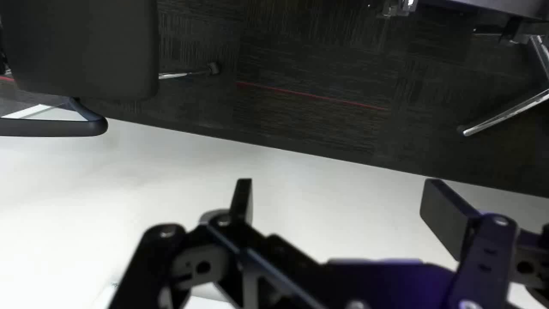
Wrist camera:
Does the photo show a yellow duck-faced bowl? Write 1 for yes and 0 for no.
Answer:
0
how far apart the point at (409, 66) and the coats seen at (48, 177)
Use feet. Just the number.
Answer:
Not visible
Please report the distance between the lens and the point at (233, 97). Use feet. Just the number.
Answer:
4.2
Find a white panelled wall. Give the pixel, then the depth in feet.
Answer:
No white panelled wall in this image
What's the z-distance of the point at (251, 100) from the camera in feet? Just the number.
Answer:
4.2
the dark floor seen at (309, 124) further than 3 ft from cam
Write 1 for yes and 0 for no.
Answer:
1
